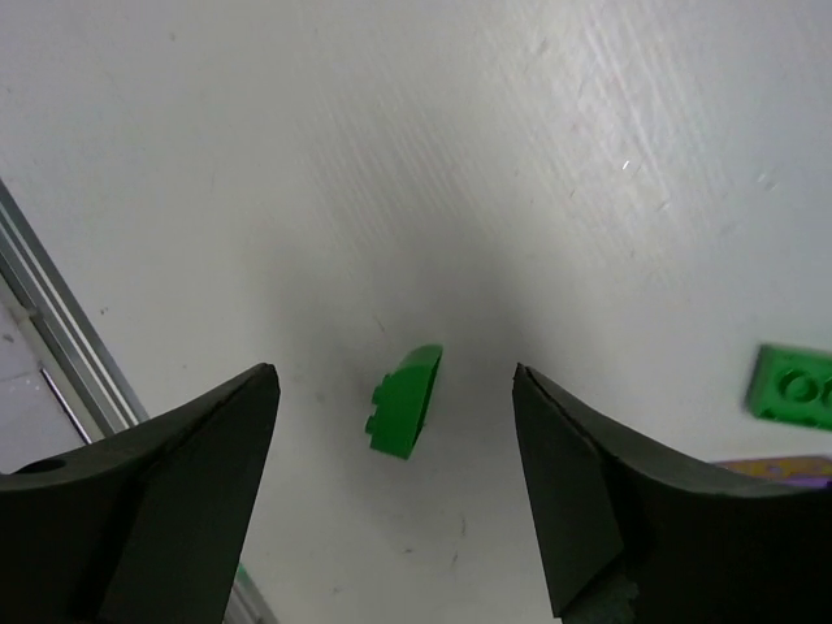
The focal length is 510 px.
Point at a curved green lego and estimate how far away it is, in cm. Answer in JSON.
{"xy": [407, 401], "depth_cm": 22.8}
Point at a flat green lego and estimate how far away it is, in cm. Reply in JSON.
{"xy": [793, 388], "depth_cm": 21.5}
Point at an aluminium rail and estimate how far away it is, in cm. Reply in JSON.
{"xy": [60, 338], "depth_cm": 29.7}
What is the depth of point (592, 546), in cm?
8.6
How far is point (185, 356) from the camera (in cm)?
28.4
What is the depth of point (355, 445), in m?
0.275
